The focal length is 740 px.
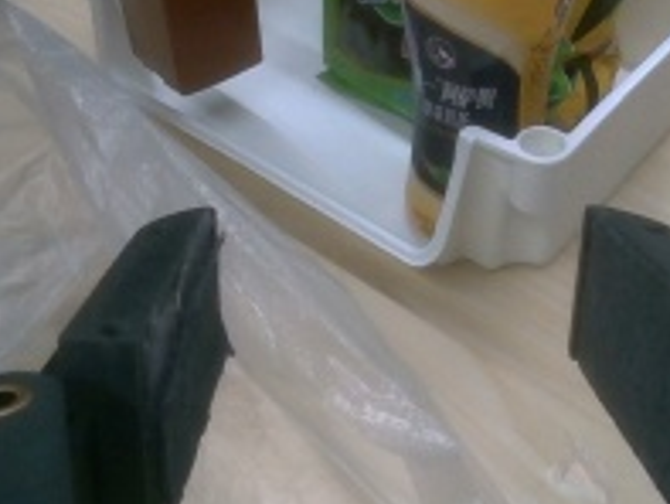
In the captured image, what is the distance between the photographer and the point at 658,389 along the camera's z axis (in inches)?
3.27

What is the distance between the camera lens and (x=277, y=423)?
275 mm

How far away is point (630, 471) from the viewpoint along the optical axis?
0.252 meters

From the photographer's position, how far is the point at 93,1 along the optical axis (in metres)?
0.381

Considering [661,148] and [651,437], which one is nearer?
[651,437]

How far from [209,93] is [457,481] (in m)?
0.262

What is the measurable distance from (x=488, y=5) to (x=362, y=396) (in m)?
0.141

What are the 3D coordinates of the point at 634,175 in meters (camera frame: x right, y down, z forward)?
(0.138, -0.035, 0.340)

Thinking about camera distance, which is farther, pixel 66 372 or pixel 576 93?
pixel 576 93

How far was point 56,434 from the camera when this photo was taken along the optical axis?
6.2 cm

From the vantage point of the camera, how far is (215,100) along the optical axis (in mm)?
414

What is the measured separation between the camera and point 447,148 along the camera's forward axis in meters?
0.281

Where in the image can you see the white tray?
(630,134)

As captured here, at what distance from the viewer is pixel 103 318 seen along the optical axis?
74 mm

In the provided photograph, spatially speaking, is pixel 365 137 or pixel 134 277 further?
pixel 365 137

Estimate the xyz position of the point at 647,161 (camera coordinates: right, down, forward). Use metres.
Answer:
(0.147, -0.043, 0.346)

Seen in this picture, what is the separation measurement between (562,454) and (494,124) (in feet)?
0.387

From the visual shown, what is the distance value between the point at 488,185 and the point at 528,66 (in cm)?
4.3
